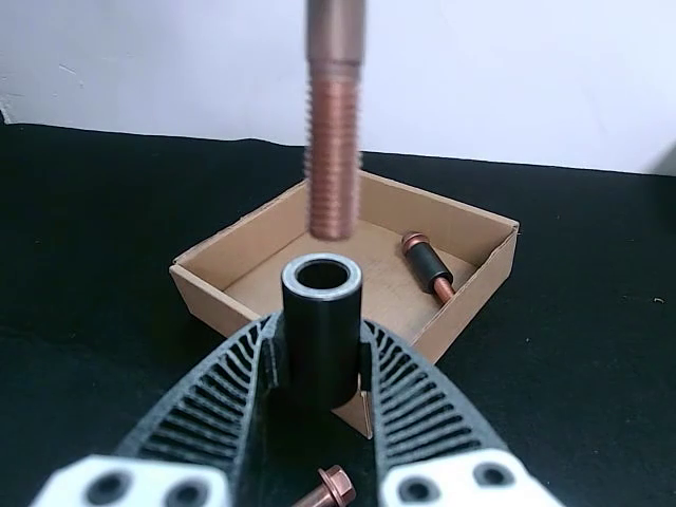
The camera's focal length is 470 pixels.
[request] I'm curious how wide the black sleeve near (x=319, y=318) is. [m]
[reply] 0.018
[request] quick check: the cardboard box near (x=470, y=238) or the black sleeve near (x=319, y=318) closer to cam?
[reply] black sleeve
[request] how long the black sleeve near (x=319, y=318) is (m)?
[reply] 0.042
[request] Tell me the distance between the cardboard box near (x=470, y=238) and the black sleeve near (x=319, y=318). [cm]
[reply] 27.8
